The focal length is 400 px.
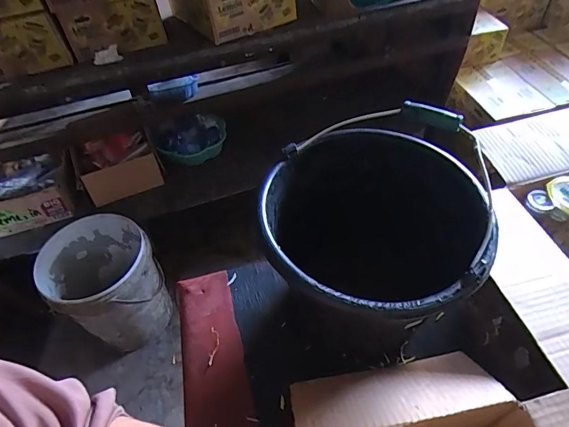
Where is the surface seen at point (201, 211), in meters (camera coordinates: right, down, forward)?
(-0.295, -0.008, 1.427)

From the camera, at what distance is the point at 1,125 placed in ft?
5.681

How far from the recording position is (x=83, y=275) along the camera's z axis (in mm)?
1313

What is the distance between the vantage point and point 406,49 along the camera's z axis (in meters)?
1.297

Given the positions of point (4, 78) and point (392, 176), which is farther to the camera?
point (4, 78)

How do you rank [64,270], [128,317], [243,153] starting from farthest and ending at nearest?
[243,153]
[64,270]
[128,317]

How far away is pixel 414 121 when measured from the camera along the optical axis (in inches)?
20.70

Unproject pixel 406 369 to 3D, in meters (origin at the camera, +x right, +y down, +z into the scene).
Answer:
(0.156, 0.198, 0.513)

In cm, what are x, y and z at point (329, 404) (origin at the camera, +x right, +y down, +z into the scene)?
(5.0, 21.6, 45.5)

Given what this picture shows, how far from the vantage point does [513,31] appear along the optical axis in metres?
1.861

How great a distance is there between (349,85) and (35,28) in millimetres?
892

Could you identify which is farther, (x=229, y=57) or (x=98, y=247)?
(x=98, y=247)

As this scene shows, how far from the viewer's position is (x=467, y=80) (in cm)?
155.2

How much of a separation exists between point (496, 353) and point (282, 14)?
0.948 metres

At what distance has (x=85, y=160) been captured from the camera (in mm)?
1357

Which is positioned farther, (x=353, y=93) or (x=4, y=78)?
(x=353, y=93)

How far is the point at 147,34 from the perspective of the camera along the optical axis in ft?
3.381

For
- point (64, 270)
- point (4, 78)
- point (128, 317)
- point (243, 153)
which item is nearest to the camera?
point (4, 78)

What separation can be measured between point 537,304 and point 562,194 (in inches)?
8.63

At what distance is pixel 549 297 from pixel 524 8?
5.958 ft

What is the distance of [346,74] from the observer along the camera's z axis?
129.7 cm

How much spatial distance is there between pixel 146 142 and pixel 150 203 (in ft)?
0.671

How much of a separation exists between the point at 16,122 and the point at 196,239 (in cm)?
100.4
